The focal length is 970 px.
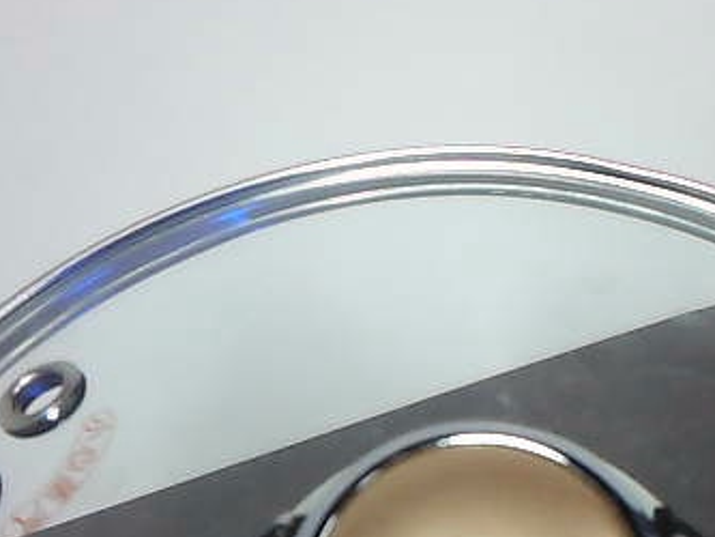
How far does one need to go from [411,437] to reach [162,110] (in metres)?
0.71

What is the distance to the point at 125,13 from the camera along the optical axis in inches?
30.66

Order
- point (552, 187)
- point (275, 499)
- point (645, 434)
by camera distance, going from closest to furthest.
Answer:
point (552, 187) < point (645, 434) < point (275, 499)

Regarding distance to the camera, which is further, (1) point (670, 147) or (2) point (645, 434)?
(1) point (670, 147)

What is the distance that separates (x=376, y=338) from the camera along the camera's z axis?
0.85 m

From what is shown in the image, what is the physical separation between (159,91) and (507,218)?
0.30 meters

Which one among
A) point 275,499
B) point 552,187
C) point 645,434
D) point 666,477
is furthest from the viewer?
point 275,499

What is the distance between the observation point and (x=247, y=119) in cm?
79.5

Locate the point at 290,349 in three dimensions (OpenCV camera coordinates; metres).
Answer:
(-0.055, 0.067, 0.819)

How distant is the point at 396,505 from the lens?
0.343 ft

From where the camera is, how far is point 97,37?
0.79m

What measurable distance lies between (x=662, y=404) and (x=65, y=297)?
72.2cm

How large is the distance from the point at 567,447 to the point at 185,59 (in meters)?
0.72

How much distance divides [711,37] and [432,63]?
25.2 cm

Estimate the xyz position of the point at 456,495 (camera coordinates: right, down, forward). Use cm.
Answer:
(1.1, 2.5, 10.4)

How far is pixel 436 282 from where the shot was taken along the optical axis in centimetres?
85.3

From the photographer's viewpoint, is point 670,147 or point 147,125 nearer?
point 147,125

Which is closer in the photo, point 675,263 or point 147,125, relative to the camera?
point 147,125

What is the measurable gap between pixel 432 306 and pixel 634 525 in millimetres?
760

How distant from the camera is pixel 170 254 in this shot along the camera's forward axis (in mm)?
218

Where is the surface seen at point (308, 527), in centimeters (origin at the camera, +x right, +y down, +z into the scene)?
(-0.6, 2.9, 10.7)

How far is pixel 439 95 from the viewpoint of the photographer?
804 millimetres

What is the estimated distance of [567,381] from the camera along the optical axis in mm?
912
